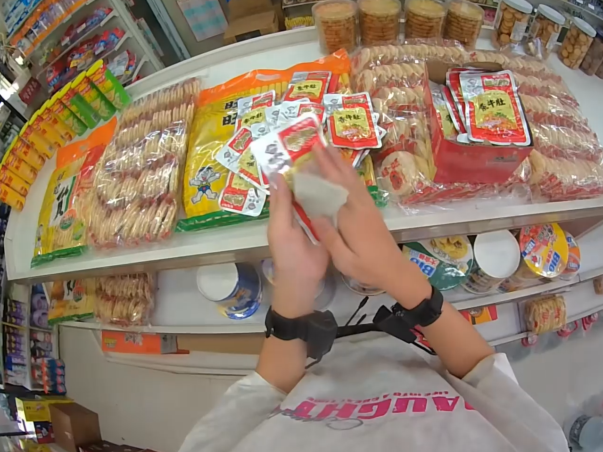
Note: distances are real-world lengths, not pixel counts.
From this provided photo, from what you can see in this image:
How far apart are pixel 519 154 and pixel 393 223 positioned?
0.23 m

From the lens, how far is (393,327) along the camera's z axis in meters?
0.38

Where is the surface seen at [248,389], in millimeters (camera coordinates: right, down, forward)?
(-80, 229, 360)

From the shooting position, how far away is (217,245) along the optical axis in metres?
0.48

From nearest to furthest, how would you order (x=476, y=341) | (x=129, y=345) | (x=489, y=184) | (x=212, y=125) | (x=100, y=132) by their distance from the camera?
(x=476, y=341)
(x=489, y=184)
(x=212, y=125)
(x=100, y=132)
(x=129, y=345)

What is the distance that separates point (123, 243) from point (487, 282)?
0.76 meters

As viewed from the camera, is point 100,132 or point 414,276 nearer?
point 414,276

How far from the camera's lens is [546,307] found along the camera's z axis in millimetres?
812

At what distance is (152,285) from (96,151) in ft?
1.49

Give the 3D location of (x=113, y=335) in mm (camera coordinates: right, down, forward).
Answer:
(-823, 447, 984)

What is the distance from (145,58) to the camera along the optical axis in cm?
195.0

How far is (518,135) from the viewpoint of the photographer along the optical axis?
288 mm

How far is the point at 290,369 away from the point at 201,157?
1.418ft

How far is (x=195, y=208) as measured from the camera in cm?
52.0

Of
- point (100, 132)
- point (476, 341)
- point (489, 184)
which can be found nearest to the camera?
point (476, 341)

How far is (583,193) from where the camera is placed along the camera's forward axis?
366 mm

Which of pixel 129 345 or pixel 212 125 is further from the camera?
pixel 129 345

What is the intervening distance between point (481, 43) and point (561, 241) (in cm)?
63.6

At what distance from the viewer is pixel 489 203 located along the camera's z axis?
1.487 feet

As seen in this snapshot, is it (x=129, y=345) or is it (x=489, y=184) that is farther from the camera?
(x=129, y=345)

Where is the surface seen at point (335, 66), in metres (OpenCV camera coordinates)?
(0.072, -0.389, 0.625)

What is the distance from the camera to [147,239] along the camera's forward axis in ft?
1.69

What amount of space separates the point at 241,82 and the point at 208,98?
0.295 feet
